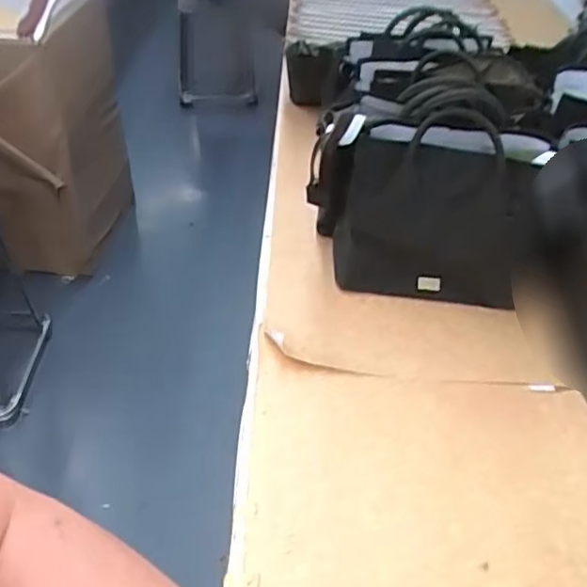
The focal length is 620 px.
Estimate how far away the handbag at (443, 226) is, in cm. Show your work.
Endpoints: (350, 146), (540, 168)
True span: about 23.5 cm
Span in pixels = sqrt((540 - 350)^2 + (168 - 146)^2) = 191 px
Distance = focal length * true span / span in pixels = 620 * 23.5 / 191 = 76.3 cm
